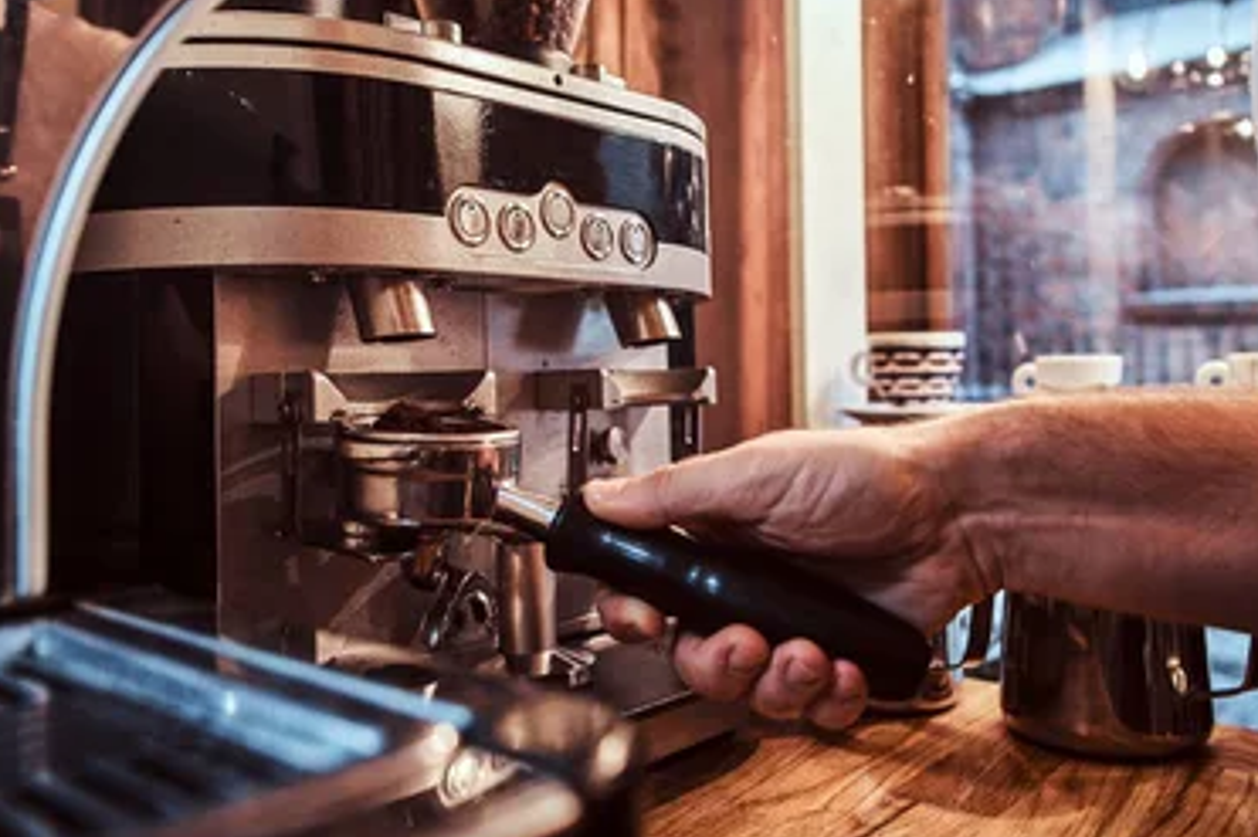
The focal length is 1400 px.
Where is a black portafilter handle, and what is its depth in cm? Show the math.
Location: (727, 591)
Edge pixels: (496, 506), (930, 662)
Size in pixels = sqrt((930 - 496)^2 + (662 - 506)^2) = 461 px
Actual size ≈ 15.0 cm
Depth = focal length * actual size / size in pixels = 1400 * 15.0 / 461 = 45.6 cm
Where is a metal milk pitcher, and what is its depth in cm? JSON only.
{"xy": [1110, 679], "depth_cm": 58.6}
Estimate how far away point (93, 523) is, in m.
0.50
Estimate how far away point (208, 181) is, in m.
0.48
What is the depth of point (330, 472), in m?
0.51
